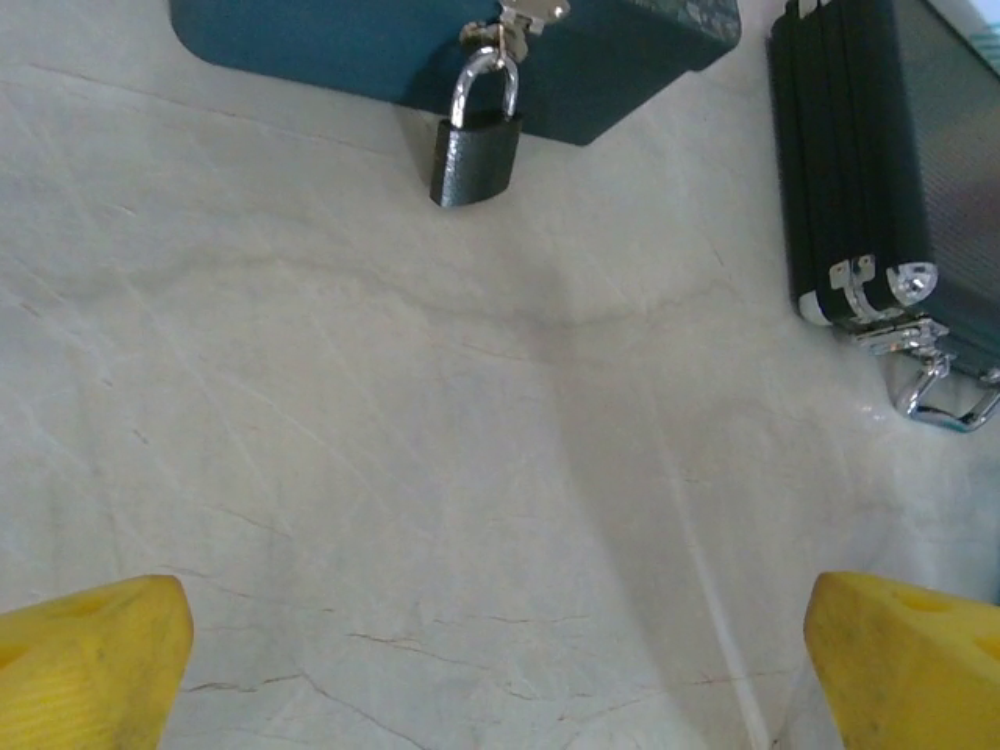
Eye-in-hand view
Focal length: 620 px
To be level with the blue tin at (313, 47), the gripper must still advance 13.9 centimeters.
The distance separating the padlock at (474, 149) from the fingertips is 15.4 centimeters.
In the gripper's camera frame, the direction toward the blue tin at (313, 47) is up.
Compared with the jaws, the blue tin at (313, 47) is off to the left.
